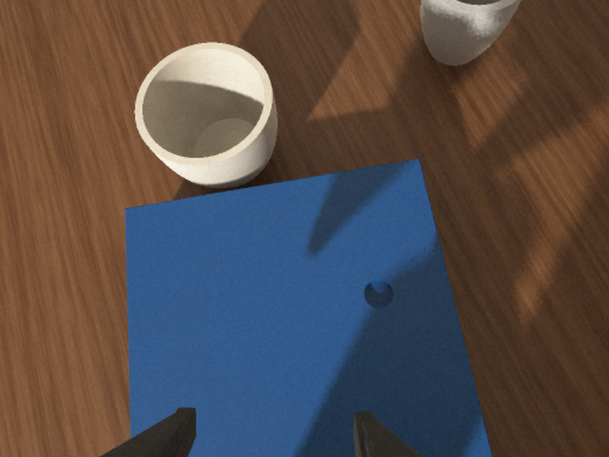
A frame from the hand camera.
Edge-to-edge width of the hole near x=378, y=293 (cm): 1.2
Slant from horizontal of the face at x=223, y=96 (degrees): 74
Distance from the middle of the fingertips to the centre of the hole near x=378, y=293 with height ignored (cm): 5.9
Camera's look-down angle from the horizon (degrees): 72
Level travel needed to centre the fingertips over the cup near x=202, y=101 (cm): 13.8
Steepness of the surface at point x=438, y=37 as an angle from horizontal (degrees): 82
